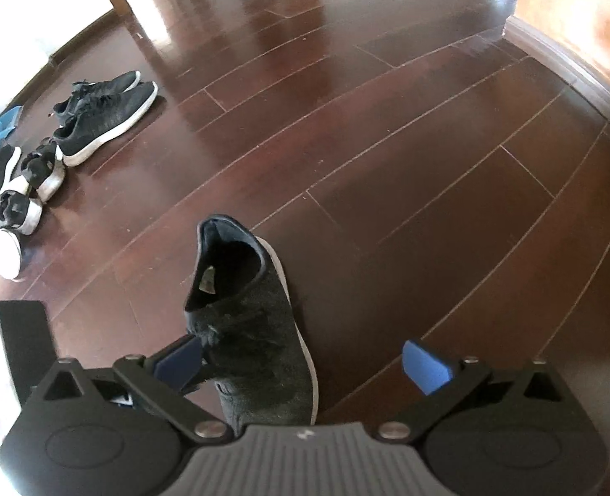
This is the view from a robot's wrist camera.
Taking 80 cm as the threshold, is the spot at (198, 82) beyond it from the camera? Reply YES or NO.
NO
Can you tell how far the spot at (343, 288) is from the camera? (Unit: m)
around 0.355 m
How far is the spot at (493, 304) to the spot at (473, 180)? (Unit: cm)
around 16.7 cm
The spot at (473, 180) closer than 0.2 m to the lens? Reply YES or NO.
NO
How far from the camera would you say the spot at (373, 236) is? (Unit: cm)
around 37.2 cm
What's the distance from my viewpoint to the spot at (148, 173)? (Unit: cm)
around 48.3 cm
